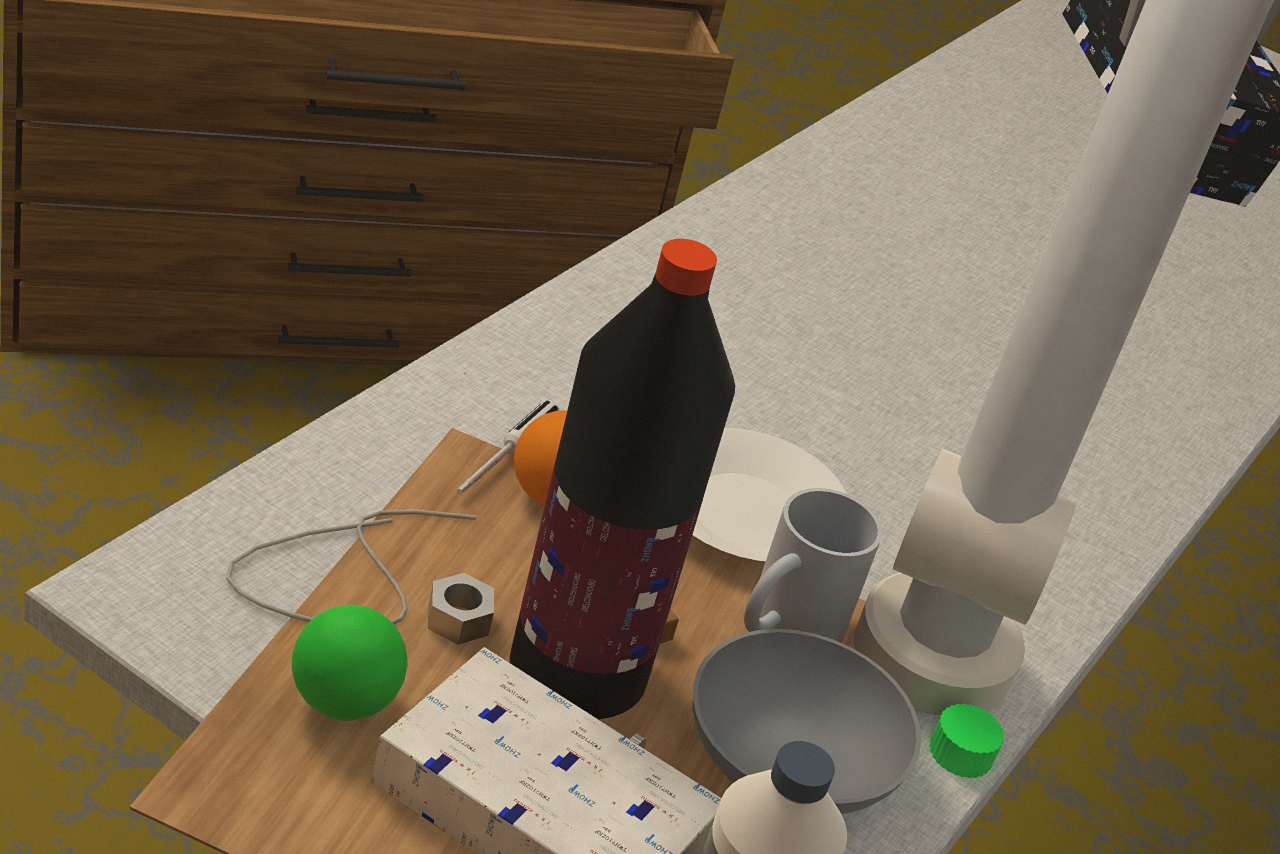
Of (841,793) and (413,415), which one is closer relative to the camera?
(841,793)

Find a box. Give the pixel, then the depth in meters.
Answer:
(535, 772), 1.071 meters

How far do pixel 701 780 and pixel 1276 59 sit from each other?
4.693ft

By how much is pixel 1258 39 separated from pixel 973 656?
0.464 metres

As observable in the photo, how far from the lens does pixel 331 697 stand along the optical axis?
3.569 feet

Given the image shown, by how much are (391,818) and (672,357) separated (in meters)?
0.305

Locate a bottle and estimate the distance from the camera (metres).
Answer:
(627, 489), 1.056 metres

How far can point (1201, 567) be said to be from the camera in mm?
2799

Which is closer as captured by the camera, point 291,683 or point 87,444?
point 291,683

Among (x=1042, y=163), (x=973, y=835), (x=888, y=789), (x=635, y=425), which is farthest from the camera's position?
(x=973, y=835)

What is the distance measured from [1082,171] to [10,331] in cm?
186.4

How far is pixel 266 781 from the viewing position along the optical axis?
1.077 m

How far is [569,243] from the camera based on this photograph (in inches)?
106.03

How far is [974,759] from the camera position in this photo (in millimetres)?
1189

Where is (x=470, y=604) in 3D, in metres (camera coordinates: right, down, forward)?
(-0.107, 0.112, 1.217)

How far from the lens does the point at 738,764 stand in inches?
45.56

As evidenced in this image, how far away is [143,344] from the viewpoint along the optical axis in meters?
2.643

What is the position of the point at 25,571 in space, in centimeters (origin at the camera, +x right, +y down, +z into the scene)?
(-73.6, 17.3, 230.1)

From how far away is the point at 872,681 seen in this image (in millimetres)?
1197
